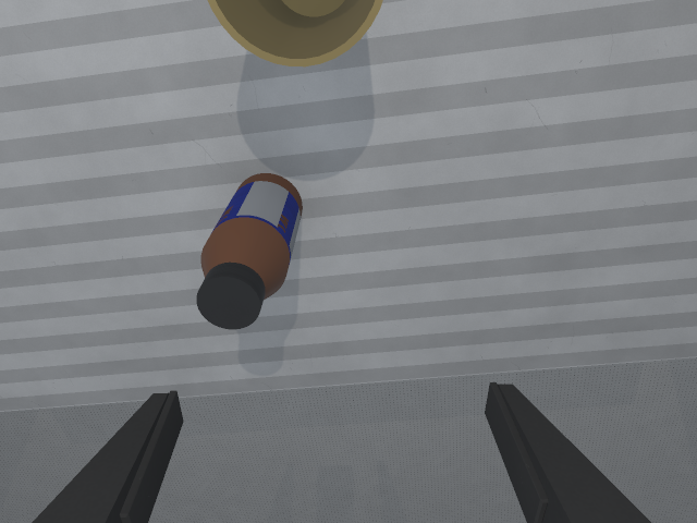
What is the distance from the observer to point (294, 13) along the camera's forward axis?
262 millimetres

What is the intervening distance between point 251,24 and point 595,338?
0.330 meters

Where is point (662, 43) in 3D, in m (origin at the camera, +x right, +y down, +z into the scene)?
(0.177, -0.123, 0.273)

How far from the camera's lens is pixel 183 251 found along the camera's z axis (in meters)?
0.345

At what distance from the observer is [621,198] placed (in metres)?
0.319

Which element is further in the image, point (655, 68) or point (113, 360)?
point (113, 360)

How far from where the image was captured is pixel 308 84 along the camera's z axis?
287 millimetres

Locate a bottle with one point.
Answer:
(249, 251)

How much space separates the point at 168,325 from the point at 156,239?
7.6cm

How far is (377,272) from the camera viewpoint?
0.351 meters

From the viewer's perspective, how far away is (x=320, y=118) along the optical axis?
0.297 m

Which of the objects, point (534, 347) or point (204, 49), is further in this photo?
point (534, 347)

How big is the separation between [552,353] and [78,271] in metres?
0.367

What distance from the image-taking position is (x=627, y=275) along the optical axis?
34.8 cm

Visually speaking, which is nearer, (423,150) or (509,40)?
(509,40)

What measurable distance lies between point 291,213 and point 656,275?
0.264 m

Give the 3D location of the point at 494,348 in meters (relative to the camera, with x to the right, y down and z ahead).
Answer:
(0.116, 0.069, 0.384)

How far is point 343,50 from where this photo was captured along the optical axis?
19.6 cm
